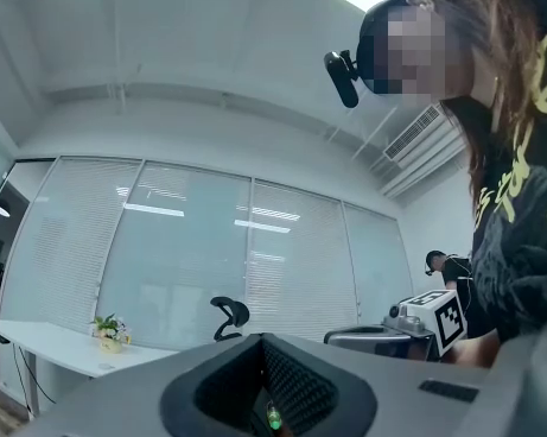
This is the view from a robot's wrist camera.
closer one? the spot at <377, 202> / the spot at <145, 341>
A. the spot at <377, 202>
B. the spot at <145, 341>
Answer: B. the spot at <145, 341>
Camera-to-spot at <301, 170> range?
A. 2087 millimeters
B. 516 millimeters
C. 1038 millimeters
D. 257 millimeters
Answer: A. 2087 millimeters
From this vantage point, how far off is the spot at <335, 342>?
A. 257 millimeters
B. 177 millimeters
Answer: B. 177 millimeters
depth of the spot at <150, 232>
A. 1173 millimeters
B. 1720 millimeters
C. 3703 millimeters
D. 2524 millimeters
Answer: A. 1173 millimeters
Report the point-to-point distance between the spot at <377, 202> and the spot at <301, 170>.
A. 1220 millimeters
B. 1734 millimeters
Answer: A. 1220 millimeters
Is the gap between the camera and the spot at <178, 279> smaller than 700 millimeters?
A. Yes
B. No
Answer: B. No
